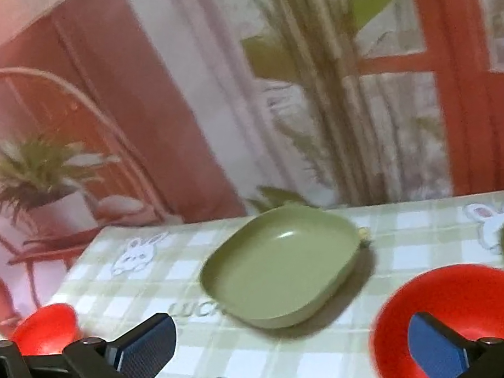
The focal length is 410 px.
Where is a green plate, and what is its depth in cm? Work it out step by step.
Pixel: (288, 259)
Edges: (231, 315), (333, 214)
Apparent span = sqrt((333 - 231)**2 + (315 - 214)**2) = 144 px
Actual span ~ 14.4 cm
Distance from the camera = focal length * actual span / apparent span = 410 * 14.4 / 144 = 41.0 cm
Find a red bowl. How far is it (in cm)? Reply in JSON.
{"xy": [480, 302], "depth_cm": 26.9}
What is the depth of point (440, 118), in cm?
41.5
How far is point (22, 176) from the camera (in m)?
0.577
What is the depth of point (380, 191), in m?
0.510
